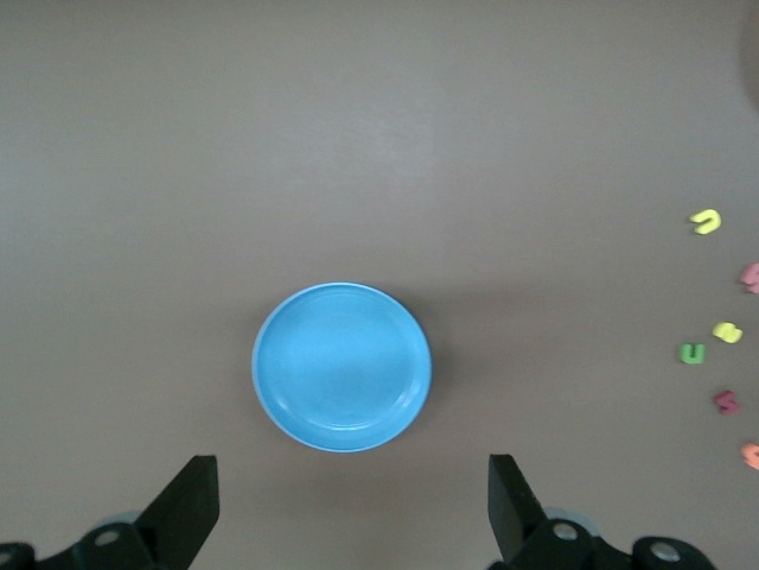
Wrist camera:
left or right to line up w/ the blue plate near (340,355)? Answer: left
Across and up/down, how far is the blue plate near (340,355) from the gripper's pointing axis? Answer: left: 1.5 inches, then down: 1.8 inches
